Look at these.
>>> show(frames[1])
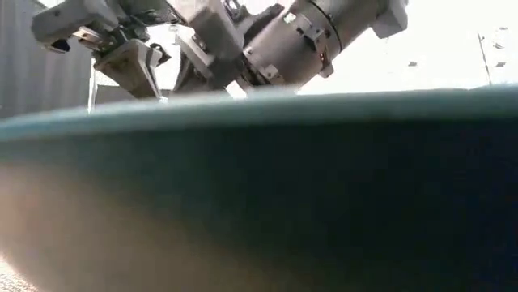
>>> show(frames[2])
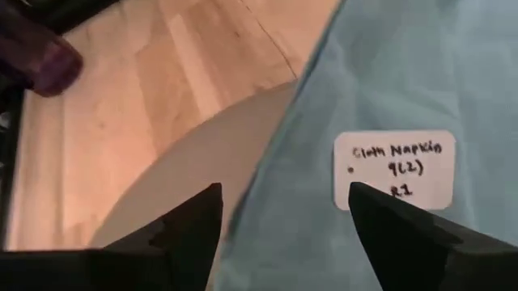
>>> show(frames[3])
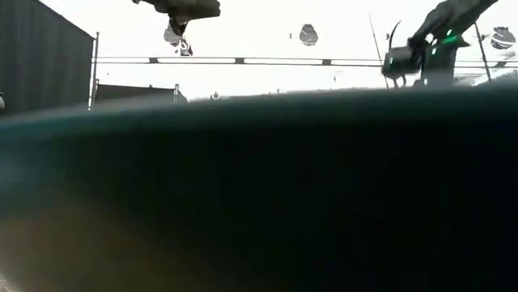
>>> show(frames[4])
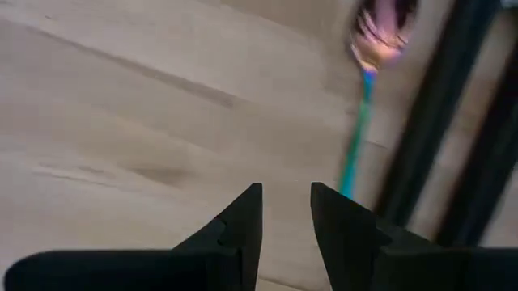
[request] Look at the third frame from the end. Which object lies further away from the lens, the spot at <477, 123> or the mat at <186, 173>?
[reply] the mat at <186, 173>
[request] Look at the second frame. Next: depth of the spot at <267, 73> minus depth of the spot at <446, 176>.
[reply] approx. 72 mm
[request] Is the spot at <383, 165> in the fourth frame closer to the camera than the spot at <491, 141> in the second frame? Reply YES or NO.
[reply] NO
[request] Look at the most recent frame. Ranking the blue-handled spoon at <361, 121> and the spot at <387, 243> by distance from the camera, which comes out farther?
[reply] the blue-handled spoon at <361, 121>
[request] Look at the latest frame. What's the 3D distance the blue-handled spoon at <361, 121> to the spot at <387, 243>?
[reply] approx. 146 mm
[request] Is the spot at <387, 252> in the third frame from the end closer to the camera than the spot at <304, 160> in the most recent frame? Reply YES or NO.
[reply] YES
